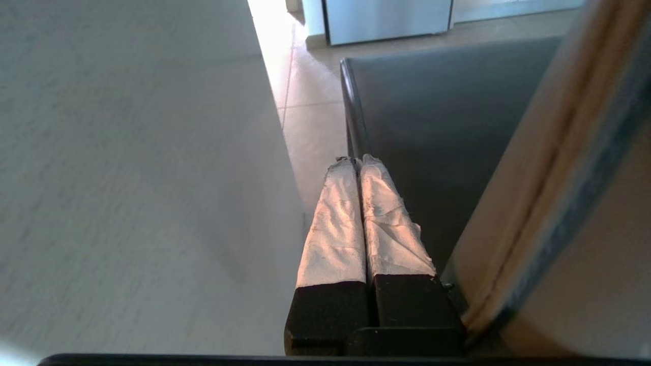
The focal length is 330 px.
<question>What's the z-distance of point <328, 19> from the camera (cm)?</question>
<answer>169.0</answer>
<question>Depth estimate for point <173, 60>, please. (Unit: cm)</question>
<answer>27.6</answer>
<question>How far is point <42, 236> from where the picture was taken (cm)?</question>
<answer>14.5</answer>
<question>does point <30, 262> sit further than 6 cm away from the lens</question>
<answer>Yep.</answer>
